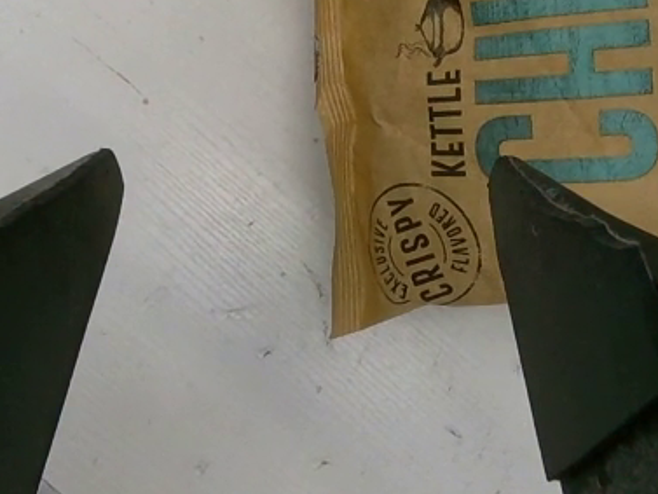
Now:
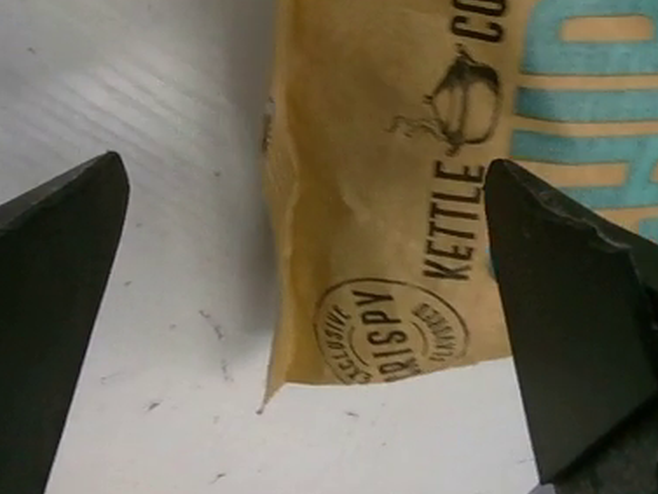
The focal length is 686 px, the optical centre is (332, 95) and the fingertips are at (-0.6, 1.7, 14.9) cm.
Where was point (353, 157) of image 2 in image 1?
[378, 84]
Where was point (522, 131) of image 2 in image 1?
[481, 37]
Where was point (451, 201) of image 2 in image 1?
[441, 103]
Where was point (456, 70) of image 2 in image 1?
[432, 2]
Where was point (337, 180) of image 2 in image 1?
[370, 104]
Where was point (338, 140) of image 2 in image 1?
[369, 73]
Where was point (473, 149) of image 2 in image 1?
[451, 57]
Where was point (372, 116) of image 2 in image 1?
[386, 48]
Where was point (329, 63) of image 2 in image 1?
[362, 21]
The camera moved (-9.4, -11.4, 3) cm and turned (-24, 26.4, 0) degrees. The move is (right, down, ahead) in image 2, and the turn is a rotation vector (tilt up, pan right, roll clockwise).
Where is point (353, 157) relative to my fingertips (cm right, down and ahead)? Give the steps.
Match in image 1: (378, 84)
Lens distortion: small
Without the rotation = (378, 84) rotated by (24, -26.4, 0) degrees = (28, -245)
Shift in y = -245 − 157 = -402 px
Pixels from centre = -245 − 95 = -340 px
Depth = (focal length × move down − pixels from centre × move ahead) ÷ shift = (686 × (-11.4) − (-340) × 3) ÷ (-402) = (-7820.4 − (-1020)) ÷ (-402) = -6800.4 ÷ (-402) = 16.9 cm
Right of the camera = (x − centre x) × depth ÷ focal length = (353 − 332) × 16.9 ÷ 686 = 0.5 cm
Down from the camera = (y − centre y) × depth ÷ focal length = (157 − 95) × 16.9 ÷ 686 = 1.5 cm
Offset = (right, down, depth) − fingertips = (0.5, 1.5, 16.9) − (-0.6, 1.7, 14.9) = (1.1, -0.2, 2.0) cm
Would closing now pinch that exact spot? maybe
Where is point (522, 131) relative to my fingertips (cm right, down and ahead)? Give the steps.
Match in image 1: (481, 37)
Lens distortion: small
Without the rotation = (481, 37) rotated by (24, -26.4, 0) degrees = (152, -290)
Shift in y = -290 − 131 = -421 px
Pixels from centre = -290 − 95 = -385 px
Depth = (focal length × move down − pixels from centre × move ahead) ÷ shift = (686 × (-11.4) − (-385) × 3) ÷ (-421) = (-7820.4 − (-1155)) ÷ (-421) = -6665.4 ÷ (-421) = 15.8 cm
Right of the camera = (x − centre x) × depth ÷ focal length = (522 − 332) × 15.8 ÷ 686 = 4.4 cm
Down from the camera = (y − centre y) × depth ÷ focal length = (131 − 95) × 15.8 ÷ 686 = 0.8 cm
Offset = (right, down, depth) − fingertips = (4.4, 0.8, 15.8) − (-0.6, 1.7, 14.9) = (5.0, -0.9, 0.9) cm
Would closing now pinch that exact spot? no
